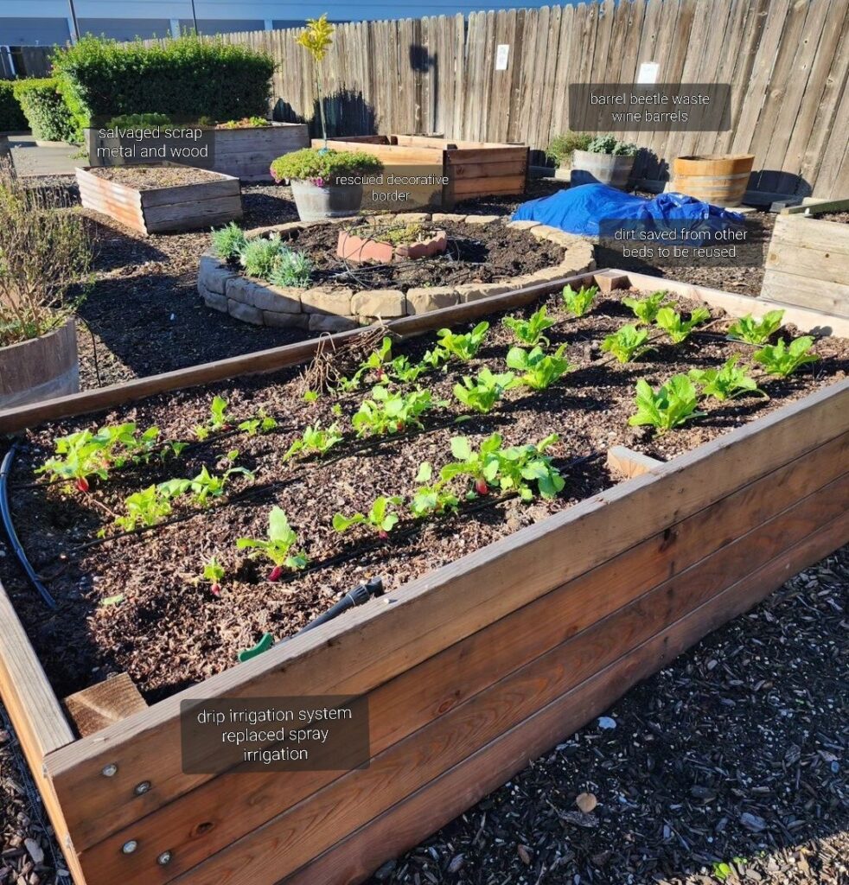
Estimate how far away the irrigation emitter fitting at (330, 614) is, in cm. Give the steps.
Endpoints: (237, 657), (383, 585)
True size ≈ 38.1 cm
Size in the image = √((383 − 237)² + (657 − 585)²) = 163 px
Focal length ≈ 700 px
Depth = focal length × true size / size in the image = 700 × 38.1 / 163 = 163.6 cm
